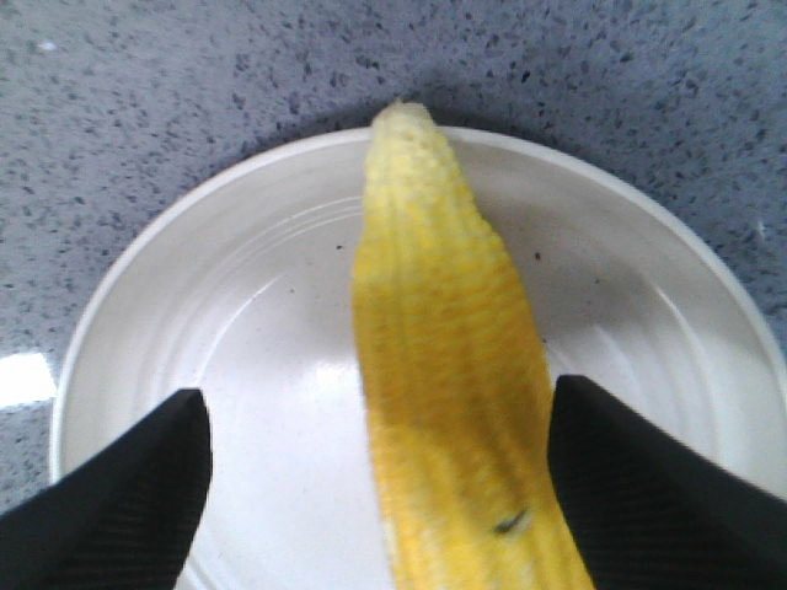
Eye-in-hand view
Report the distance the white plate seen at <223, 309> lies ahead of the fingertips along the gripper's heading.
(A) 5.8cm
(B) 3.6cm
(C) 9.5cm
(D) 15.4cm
A
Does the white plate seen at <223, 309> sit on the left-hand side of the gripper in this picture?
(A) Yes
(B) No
A
